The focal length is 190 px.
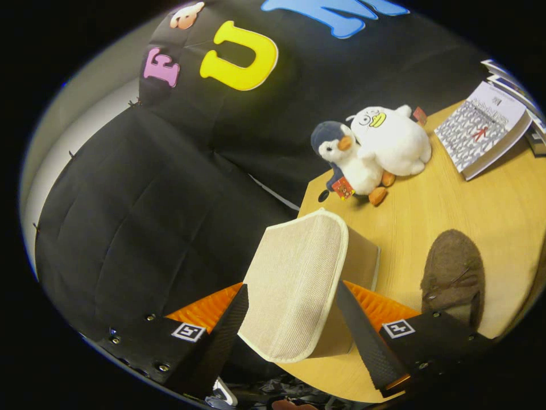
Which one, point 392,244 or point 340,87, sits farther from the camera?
point 340,87

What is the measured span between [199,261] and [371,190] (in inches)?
32.85

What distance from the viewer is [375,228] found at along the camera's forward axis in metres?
0.363

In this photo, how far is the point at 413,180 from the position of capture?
1.073ft

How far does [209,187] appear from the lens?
0.973 m

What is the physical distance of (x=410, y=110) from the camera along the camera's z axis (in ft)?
0.948

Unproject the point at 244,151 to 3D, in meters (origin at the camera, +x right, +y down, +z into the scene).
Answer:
(-0.148, -0.311, 0.912)

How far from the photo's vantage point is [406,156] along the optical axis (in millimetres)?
299

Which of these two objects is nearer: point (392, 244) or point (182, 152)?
point (392, 244)

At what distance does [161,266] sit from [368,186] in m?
0.935

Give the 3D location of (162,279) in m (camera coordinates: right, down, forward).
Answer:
(-0.553, 0.401, 0.729)

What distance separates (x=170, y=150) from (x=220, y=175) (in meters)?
0.366

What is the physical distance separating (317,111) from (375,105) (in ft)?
0.638

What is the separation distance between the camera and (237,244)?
94.9 centimetres

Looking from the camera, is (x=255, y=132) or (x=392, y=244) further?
(x=255, y=132)

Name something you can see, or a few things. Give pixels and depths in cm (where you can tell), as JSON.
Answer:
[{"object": "penguin", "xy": [349, 163], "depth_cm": 37.7}, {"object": "storage box", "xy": [362, 258], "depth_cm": 26.8}, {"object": "wooden table", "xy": [435, 199], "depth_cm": 25.2}, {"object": "black booth wall", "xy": [151, 199], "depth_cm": 82.9}, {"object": "white duck", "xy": [392, 139], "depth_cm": 29.7}, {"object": "patterned book", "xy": [480, 128]}]

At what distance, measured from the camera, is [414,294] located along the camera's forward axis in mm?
194

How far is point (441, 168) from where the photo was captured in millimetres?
263
